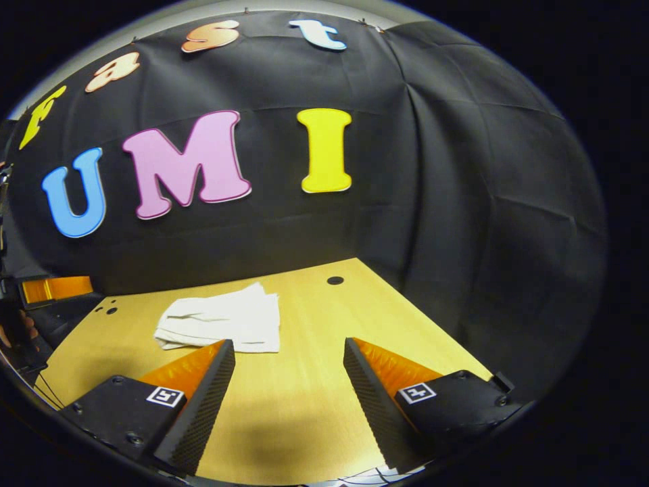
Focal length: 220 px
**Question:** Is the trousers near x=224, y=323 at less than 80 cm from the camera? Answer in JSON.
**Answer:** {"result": true}

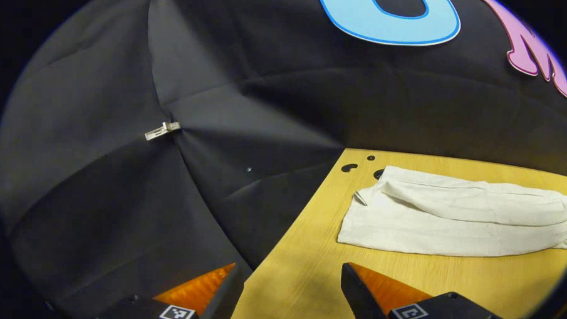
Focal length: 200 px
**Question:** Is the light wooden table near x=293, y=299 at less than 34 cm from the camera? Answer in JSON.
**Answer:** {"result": true}

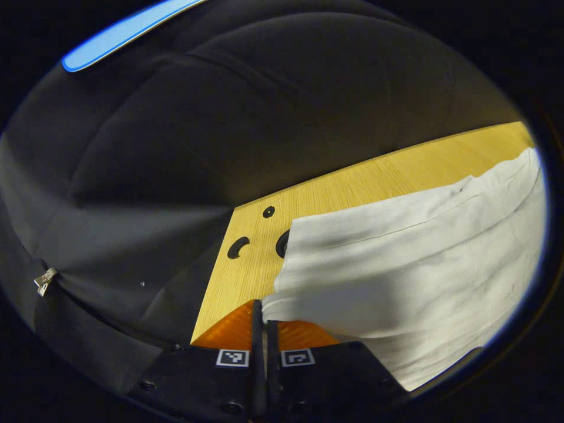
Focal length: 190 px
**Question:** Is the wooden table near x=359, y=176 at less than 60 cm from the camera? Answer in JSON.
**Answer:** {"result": true}

